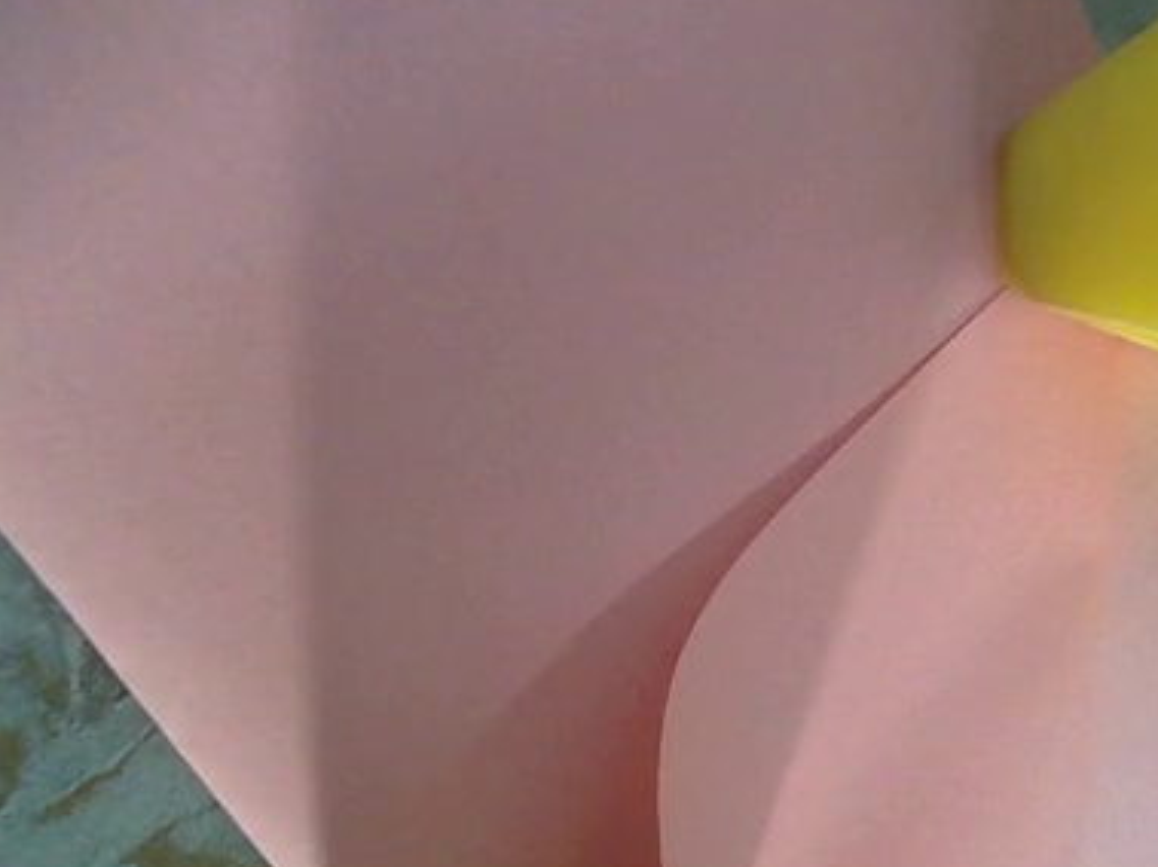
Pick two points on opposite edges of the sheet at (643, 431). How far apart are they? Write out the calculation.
Physical size ≈ 8.3 cm
Edges: (209, 785), (1001, 141)
Size in the image = √((1001 - 209)² + (785 - 141)²) = 1021 px
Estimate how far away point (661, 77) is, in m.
0.092
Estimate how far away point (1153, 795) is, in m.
0.116
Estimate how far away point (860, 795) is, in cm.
10.2
